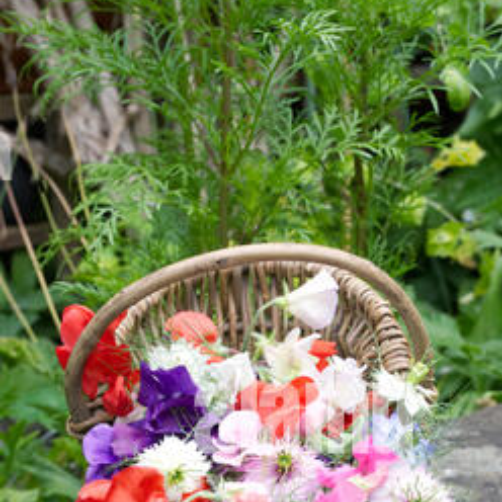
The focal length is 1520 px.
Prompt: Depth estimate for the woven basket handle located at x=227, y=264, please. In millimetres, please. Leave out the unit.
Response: 1193

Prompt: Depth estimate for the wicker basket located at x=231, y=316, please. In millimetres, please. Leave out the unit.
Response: 1271

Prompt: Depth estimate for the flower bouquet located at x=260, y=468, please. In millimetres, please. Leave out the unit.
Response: 1049

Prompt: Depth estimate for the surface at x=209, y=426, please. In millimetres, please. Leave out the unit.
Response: 1094

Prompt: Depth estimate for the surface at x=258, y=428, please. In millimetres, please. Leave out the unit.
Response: 1060

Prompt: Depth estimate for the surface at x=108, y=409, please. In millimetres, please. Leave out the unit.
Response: 1168

